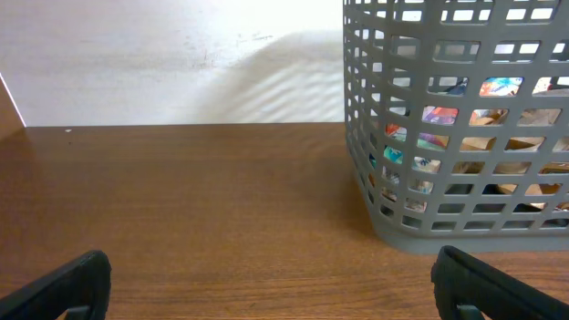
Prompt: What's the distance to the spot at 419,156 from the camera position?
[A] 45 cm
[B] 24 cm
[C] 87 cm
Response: B

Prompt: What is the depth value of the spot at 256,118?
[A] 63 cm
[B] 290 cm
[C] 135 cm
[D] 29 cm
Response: A

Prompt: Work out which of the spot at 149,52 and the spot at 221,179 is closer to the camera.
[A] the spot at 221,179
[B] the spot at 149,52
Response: A

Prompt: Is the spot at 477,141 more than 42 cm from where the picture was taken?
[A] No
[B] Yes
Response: A

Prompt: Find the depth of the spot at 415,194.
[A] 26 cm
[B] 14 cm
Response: A

